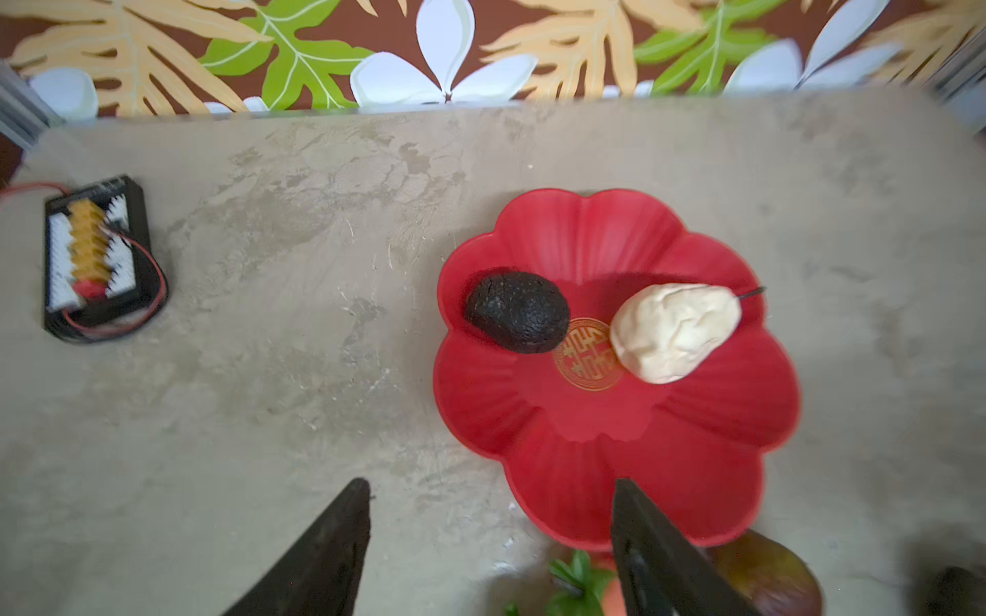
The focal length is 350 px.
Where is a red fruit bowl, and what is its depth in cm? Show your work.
Location: (576, 426)
Edges: (434, 369), (794, 372)
Span in pixels = sqrt((794 - 434)^2 + (372 - 369)^2) = 360 px
Actual span: about 24.6 cm
Distance from the camera = focal length * actual span / span in pixels = 350 * 24.6 / 360 = 23.9 cm
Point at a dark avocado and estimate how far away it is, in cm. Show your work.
Location: (515, 304)
Edges: (479, 282), (563, 338)
Span in pixels = sqrt((563 - 479)^2 + (338 - 282)^2) = 101 px
Actual span: about 7.3 cm
Distance from the camera = focal length * actual span / span in pixels = 350 * 7.3 / 101 = 25.3 cm
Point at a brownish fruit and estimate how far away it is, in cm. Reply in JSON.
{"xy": [758, 565], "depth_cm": 19.8}
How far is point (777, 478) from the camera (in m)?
0.255
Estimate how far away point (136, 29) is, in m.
0.353
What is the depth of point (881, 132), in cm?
43.4
